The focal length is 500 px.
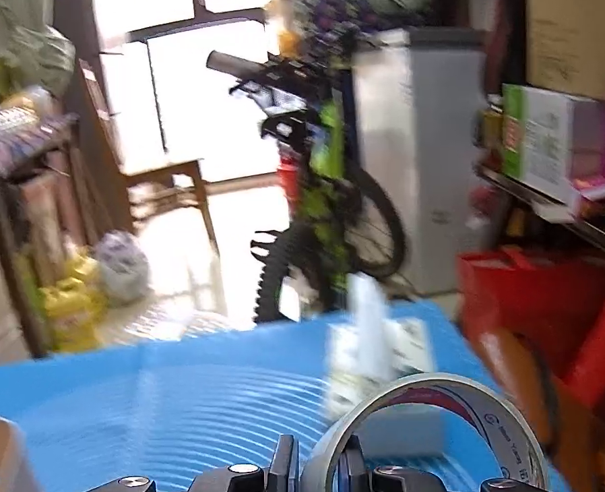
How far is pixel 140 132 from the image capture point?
9.632 ft

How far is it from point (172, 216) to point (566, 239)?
205.3 cm

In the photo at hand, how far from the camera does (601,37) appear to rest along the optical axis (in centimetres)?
76.1

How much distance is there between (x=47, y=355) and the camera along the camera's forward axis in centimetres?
135.2

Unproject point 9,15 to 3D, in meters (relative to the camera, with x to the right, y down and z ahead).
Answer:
(-1.120, -0.948, 1.568)

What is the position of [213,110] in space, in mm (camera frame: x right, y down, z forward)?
(-568, -884, 3129)

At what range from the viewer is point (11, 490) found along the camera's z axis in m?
0.231

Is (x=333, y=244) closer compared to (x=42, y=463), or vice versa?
(x=42, y=463)

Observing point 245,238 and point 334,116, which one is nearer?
point 334,116

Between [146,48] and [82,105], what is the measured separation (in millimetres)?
1223

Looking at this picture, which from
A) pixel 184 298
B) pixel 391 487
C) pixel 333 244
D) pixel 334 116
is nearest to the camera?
pixel 391 487

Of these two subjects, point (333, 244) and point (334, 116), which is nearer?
point (333, 244)

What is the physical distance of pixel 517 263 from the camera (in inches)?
41.49

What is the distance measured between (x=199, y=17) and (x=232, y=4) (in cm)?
21.3

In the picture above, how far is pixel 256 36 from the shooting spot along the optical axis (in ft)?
9.848

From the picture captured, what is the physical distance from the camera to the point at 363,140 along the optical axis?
197.0 centimetres

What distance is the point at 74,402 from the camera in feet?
1.595

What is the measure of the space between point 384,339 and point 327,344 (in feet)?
0.572

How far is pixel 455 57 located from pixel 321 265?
79.7 centimetres

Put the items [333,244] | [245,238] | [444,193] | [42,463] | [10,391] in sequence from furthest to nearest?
[245,238] → [444,193] → [333,244] → [10,391] → [42,463]

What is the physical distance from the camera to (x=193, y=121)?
3121mm

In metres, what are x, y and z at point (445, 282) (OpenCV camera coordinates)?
(0.457, 0.108, 1.565)

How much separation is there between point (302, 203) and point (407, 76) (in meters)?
0.583
